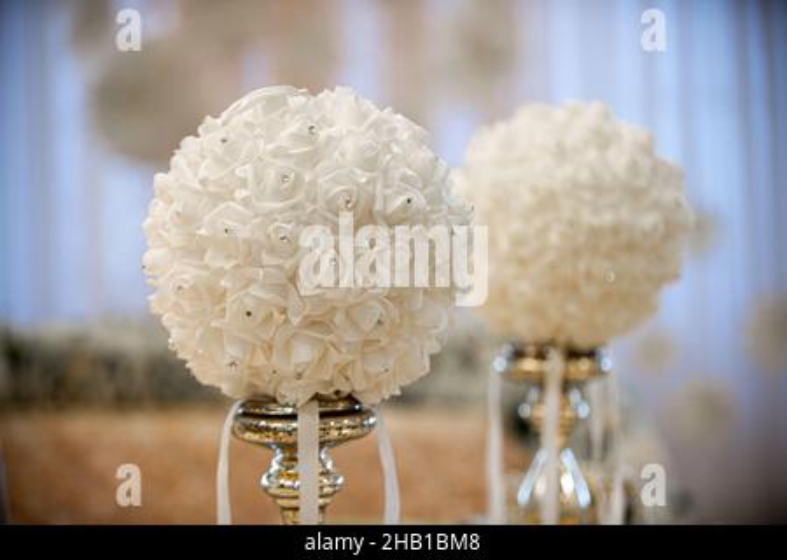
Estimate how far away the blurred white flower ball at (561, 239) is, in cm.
118.8
